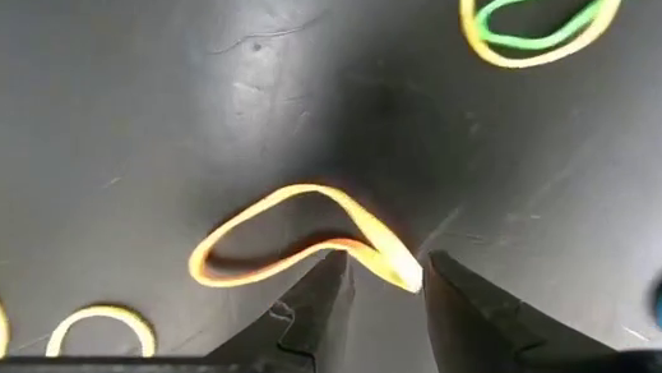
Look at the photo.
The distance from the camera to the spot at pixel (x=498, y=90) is 5 inches.
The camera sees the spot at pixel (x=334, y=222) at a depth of 5 inches.
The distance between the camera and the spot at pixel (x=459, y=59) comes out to 5 inches.
